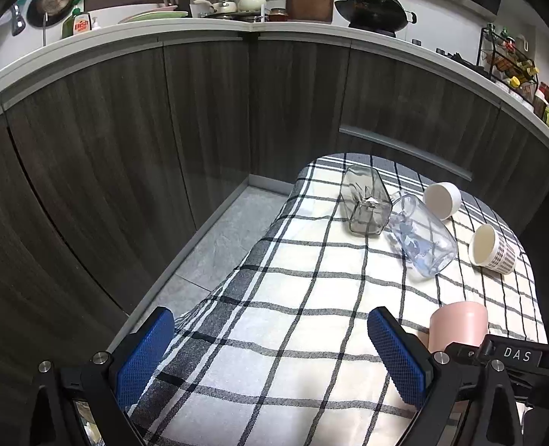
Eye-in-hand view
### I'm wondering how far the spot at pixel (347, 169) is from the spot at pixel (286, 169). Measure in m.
Approximately 0.629 metres

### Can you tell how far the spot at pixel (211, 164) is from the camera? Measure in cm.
Approximately 81.0 centimetres

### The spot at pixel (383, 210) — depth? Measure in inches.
Approximately 11.3 inches

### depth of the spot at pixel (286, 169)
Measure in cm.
Approximately 106.4 centimetres

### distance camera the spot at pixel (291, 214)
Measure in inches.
Approximately 13.8 inches

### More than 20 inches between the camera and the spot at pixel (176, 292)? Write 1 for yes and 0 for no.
1

